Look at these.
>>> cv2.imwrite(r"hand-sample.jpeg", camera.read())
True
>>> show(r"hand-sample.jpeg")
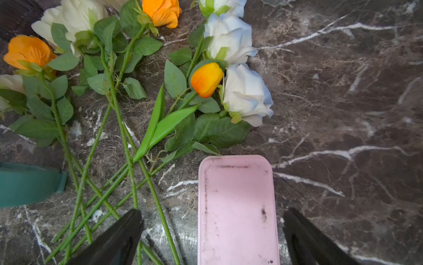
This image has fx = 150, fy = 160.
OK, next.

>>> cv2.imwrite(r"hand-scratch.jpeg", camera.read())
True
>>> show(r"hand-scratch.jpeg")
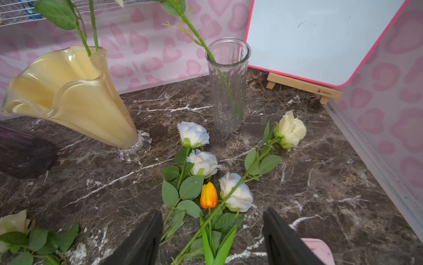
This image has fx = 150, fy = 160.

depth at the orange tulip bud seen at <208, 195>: 289 mm
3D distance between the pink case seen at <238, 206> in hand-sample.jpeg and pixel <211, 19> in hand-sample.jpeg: 218 mm
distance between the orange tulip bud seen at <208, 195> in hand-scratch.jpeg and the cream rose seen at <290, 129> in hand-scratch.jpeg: 219 mm
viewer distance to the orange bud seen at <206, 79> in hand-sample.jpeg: 194 mm
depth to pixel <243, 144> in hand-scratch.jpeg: 386 mm
